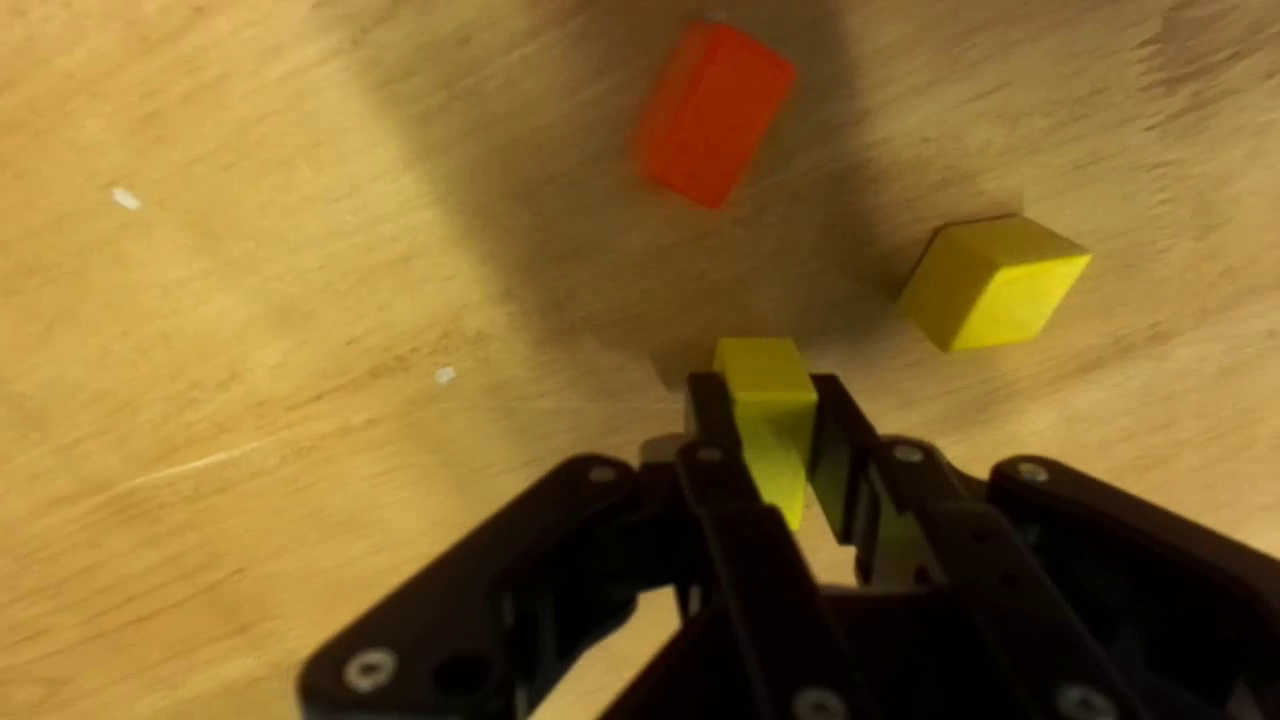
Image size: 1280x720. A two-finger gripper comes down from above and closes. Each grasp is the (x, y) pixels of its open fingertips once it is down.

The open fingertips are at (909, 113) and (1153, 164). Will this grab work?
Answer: No

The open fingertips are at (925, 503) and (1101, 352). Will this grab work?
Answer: No

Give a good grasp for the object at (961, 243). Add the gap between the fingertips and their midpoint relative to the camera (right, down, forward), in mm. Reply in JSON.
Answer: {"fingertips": [[900, 361], [1044, 169]], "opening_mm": 53, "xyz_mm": [76, -22, 172]}

